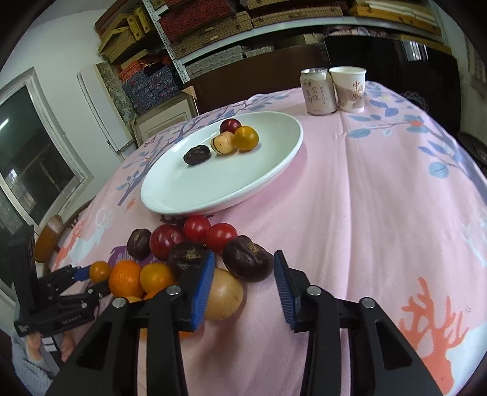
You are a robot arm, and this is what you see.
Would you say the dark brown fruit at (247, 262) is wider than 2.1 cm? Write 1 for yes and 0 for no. 1
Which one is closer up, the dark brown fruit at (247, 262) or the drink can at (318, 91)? The dark brown fruit, I think.
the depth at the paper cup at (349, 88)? The depth is 24.4 cm.
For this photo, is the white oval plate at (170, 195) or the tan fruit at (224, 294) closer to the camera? Pretty sure it's the tan fruit.
